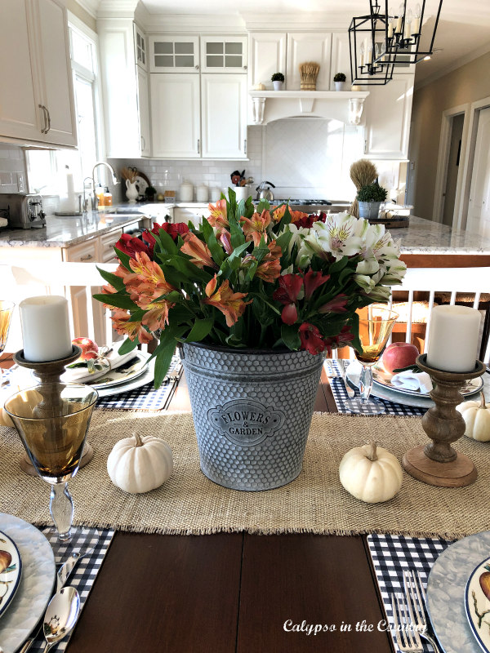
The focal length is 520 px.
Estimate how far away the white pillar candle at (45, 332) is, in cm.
74.0
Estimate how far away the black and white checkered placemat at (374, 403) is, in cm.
104.4
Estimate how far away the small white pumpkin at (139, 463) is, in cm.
74.8
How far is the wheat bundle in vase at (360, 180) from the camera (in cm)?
325.2
